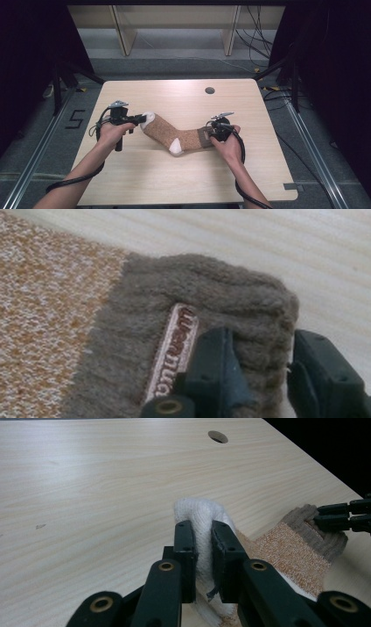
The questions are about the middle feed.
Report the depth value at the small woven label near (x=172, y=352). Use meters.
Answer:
0.115m
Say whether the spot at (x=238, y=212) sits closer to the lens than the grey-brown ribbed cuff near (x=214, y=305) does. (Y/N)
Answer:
N
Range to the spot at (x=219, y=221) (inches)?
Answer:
6.6in
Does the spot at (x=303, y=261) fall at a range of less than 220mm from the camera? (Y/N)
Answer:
Y
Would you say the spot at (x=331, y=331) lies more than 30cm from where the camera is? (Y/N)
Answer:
N
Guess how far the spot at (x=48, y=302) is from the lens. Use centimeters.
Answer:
15.6cm
